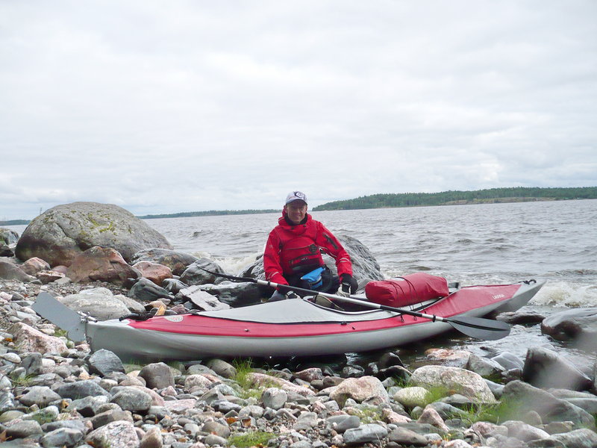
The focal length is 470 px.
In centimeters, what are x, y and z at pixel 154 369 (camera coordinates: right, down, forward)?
(-123, 124, 403)

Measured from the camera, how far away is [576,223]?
26703 mm

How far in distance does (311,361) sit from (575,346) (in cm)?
363

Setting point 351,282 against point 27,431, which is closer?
point 27,431

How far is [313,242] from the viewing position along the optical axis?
24.1 ft

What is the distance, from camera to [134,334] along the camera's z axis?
4.69 meters

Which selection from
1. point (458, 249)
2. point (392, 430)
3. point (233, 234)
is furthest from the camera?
point (233, 234)

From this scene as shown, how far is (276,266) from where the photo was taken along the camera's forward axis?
274 inches

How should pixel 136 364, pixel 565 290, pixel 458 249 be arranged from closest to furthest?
pixel 136 364 → pixel 565 290 → pixel 458 249

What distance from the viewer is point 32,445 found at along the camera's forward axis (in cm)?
236

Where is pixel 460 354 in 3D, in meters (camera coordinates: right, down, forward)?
(2.07, 1.66, 6.03)

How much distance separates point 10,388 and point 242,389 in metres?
1.76

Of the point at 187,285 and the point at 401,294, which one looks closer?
the point at 401,294

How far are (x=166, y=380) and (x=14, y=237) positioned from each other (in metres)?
22.9

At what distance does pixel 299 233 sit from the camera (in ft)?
23.7

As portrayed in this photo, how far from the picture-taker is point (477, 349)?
6422 millimetres

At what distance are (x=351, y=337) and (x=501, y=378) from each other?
167 cm

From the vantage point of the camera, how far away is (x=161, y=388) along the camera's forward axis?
3.91 meters

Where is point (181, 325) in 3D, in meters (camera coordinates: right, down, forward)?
(-1.23, 1.08, 5.00)

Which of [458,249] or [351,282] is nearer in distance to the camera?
[351,282]

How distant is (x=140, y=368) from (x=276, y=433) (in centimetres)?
210

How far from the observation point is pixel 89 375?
387 cm

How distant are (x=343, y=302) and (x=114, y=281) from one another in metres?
5.15
